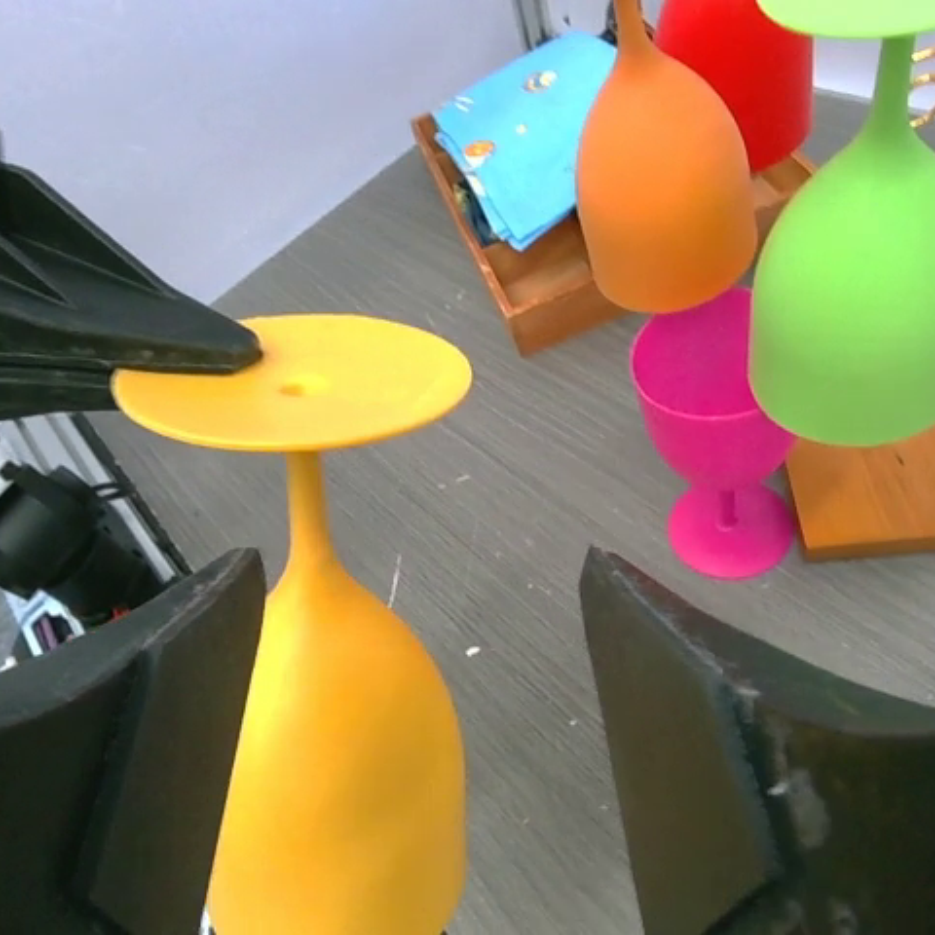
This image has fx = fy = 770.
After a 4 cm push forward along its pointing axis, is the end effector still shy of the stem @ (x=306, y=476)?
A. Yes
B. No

B

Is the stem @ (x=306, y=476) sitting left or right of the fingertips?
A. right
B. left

B

